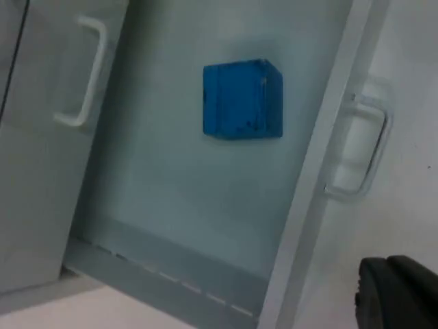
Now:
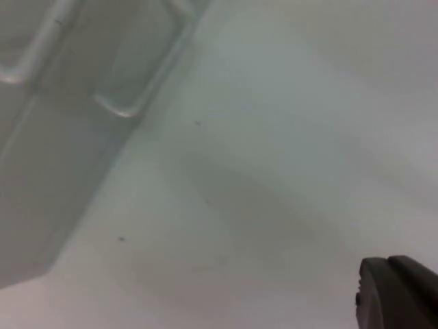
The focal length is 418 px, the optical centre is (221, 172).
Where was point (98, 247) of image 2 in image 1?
[162, 239]
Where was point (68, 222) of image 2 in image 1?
[139, 227]
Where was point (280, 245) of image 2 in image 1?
[278, 202]
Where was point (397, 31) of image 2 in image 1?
[319, 37]
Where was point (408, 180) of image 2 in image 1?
[351, 131]
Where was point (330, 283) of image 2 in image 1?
[318, 218]
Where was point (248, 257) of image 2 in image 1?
[259, 216]
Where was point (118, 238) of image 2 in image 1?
[173, 230]
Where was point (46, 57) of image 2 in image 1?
[99, 111]
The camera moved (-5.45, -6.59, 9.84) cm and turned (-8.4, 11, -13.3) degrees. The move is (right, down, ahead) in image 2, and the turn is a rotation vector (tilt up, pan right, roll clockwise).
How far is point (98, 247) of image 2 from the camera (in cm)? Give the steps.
Same point in image 1: (162, 239)
Lens distortion: small
With the camera's turn undone = (162, 239) rotated by (8.4, -11, 13.3) degrees = (71, 154)
Shift in y = 154 - 247 = -93 px
Pixels from centre = 154 - 172 = -18 px
Depth = (focal length · move down - pixels from centre · move ahead) / shift = (418 · (-6.59) - (-18) · 9.84) / (-93) = (-2754.62 - (-177.12)) / (-93) = -2577.5 / (-93) = 27.7 cm
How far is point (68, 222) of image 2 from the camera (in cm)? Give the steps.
Same point in image 1: (139, 227)
Lens distortion: small
With the camera's turn undone = (139, 227) rotated by (8.4, -11, 13.3) degrees = (49, 136)
Shift in y = 136 - 222 = -86 px
Pixels from centre = 136 - 172 = -36 px
Depth = (focal length · move down - pixels from centre · move ahead) / shift = (418 · (-6.59) - (-36) · 9.84) / (-86) = (-2754.62 - (-354.24)) / (-86) = -2400.38 / (-86) = 27.9 cm
